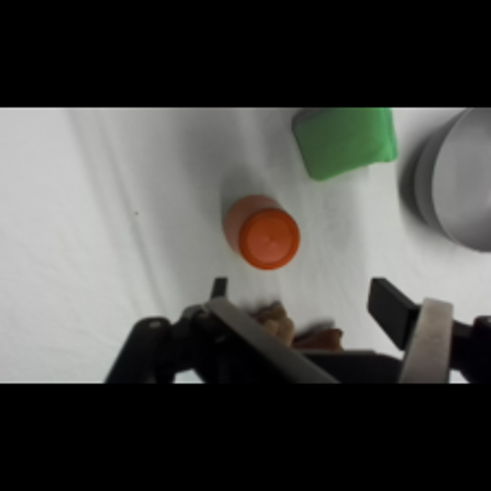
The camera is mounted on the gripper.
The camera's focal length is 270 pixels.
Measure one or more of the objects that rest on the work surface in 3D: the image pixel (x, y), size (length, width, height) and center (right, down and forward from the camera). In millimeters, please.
1. orange bottle: [257, 229], [71, 62, 94], [14, -17, 292] mm

